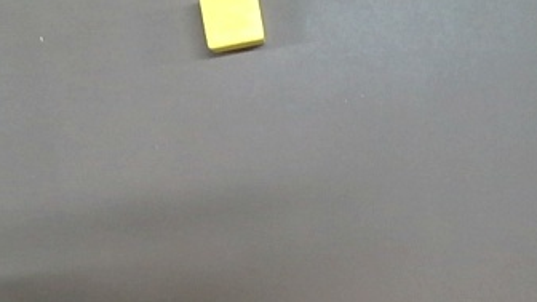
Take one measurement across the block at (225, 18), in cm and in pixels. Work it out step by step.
True size ≈ 5.0 cm
Opposite edges: (203, 23), (259, 11)
Size in the image = √((259 − 203)² + (23 − 11)²) = 57 px
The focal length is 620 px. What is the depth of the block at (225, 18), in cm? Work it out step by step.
Distance from the camera = focal length × true size ÷ size in the image = 620 × 5.0 ÷ 57 = 54.4 cm
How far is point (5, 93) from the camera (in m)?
0.603
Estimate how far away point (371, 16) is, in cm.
57.3
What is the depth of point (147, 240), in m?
0.627
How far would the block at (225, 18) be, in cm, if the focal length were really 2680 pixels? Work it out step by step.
Distance from the camera = focal length × true size ÷ size in the image = 2680 × 5.0 ÷ 57 = 235.1 cm
